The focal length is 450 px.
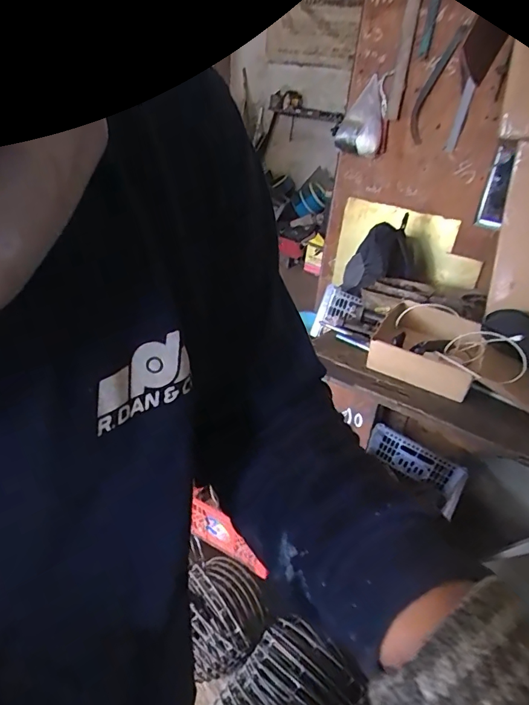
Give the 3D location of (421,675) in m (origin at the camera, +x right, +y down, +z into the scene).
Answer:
(0.051, 0.105, 0.147)

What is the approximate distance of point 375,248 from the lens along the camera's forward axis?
153.6 cm

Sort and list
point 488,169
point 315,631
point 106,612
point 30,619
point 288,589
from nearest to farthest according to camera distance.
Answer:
1. point 30,619
2. point 106,612
3. point 288,589
4. point 315,631
5. point 488,169

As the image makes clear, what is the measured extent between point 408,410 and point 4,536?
77.3cm

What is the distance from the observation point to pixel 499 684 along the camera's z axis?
5.59 inches

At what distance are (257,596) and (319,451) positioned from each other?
3.599ft

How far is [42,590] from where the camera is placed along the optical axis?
0.587 feet

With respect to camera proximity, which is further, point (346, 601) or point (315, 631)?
point (315, 631)

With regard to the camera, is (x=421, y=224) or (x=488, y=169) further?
(x=421, y=224)

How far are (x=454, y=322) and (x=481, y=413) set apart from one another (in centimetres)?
22.4

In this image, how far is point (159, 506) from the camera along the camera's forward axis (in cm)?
20.8

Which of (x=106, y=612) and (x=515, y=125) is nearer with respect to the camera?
(x=106, y=612)

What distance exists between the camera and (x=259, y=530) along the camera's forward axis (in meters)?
0.252

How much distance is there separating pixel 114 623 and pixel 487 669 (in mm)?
156

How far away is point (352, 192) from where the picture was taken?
1822 millimetres

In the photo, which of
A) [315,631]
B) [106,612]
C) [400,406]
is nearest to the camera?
[106,612]

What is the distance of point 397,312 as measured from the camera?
1.102 metres

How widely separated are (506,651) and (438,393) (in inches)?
31.66

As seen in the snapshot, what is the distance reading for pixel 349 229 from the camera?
1.870 metres

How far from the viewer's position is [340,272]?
1778mm

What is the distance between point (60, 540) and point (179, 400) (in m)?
0.071

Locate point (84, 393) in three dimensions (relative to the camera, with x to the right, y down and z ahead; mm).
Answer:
(-67, 16, 170)

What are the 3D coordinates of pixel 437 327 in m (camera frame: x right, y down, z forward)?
(0.397, -0.058, 1.037)
